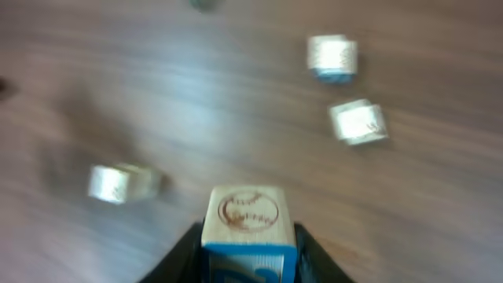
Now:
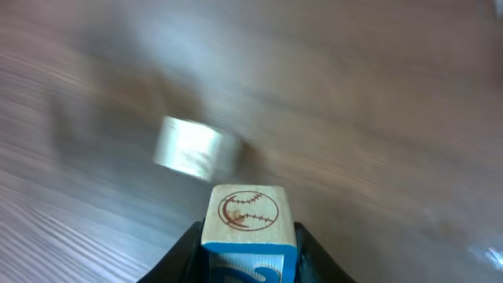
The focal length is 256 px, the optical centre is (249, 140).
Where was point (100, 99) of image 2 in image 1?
[71, 147]
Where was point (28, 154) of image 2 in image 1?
[24, 187]
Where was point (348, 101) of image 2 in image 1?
[229, 145]
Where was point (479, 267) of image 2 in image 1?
hidden
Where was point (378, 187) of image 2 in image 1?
hidden
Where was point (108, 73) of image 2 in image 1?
[76, 128]
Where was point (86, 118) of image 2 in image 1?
[62, 160]
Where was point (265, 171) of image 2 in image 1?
[177, 196]
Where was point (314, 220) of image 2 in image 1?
hidden
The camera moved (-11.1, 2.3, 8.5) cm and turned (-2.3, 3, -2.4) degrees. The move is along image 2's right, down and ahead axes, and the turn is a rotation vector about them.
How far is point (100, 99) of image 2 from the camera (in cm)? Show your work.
Same point in image 1: (71, 147)
Lens distortion: small
Without the rotation = (71, 147) rotated by (2.3, -3, 2.4) degrees = (50, 129)
Shift in x = 50 - 100 = -50 px
Pixels from centre = 50 - 249 = -199 px
Depth = (focal length * move right - pixels from centre * move ahead) / shift = (256 * (-11.1) - (-199) * 8.5) / (-50) = (-2841.6 - (-1691.5)) / (-50) = -1150.1 / (-50) = 23.0 cm
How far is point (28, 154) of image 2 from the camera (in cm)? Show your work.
Same point in image 1: (24, 187)
Lens distortion: small
Without the rotation = (24, 187) rotated by (2.3, -3, 2.4) degrees = (-1, 168)
Shift in x = -1 - 28 = -29 px
Pixels from centre = -1 - 249 = -250 px
Depth = (focal length * move right - pixels from centre * move ahead) / shift = (256 * (-11.1) - (-250) * 8.5) / (-29) = (-2841.6 - (-2125)) / (-29) = -716.6 / (-29) = 24.7 cm
